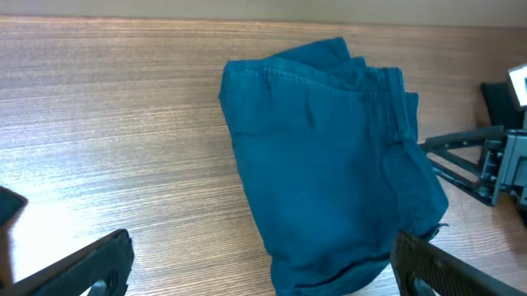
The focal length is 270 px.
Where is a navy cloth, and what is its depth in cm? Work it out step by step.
Location: (342, 188)
Endpoints: (302, 46), (370, 281)
Size in the image = √((370 - 302)² + (281 - 46)²) = 245 px
Actual size ≈ 32.5 cm
Distance = focal length · actual size / size in the image = 270 · 32.5 / 245 = 35.8 cm
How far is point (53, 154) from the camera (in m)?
0.297
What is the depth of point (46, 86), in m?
0.317
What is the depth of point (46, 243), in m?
0.272
